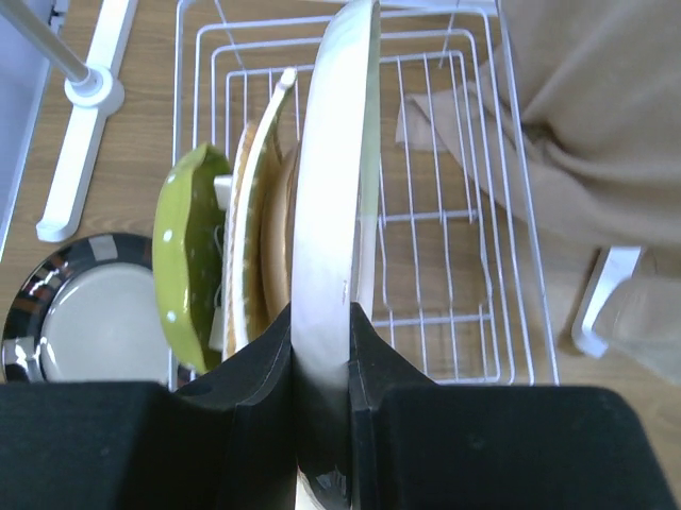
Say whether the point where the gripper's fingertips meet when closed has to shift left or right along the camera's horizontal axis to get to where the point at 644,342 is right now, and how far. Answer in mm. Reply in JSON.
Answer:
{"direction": "right", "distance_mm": 187}

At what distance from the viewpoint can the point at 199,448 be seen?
4.8 centimetres

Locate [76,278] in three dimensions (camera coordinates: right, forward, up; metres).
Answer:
(-0.292, 0.451, -0.021)

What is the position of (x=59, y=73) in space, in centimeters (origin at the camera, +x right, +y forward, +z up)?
(-35.7, 51.7, 23.4)

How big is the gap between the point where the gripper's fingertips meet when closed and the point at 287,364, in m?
0.06

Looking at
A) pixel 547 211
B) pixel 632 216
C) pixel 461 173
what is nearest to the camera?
pixel 632 216

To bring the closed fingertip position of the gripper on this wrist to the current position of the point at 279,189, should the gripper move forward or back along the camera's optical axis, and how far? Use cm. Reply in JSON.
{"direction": "forward", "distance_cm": 12.1}

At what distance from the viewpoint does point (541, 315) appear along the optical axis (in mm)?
445

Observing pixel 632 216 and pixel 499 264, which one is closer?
pixel 632 216

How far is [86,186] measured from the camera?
48.1cm

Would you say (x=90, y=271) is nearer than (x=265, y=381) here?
No

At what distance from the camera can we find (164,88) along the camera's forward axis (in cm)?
50.8

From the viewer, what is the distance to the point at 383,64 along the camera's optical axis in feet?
1.63

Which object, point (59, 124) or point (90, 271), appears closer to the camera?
point (90, 271)

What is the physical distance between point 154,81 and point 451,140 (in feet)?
1.21

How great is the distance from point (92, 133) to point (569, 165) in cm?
50.5

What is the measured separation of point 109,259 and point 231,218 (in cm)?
28.8

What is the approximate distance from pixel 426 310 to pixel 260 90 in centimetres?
32.5

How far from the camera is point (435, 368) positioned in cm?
43.7

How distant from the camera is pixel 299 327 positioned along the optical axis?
0.10m

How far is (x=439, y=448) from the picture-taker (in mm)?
30

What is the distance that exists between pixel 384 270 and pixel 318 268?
1.197ft

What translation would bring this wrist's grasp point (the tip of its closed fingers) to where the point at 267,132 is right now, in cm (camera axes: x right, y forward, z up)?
(-3.8, 9.4, 9.3)

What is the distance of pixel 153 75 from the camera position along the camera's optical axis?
512 mm

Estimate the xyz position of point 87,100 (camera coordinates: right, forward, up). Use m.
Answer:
(-0.295, 0.476, 0.185)

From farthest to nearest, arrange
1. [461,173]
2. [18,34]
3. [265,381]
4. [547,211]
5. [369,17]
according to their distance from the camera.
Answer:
[18,34] > [461,173] > [547,211] > [369,17] > [265,381]

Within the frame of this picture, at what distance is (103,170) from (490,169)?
44.0cm
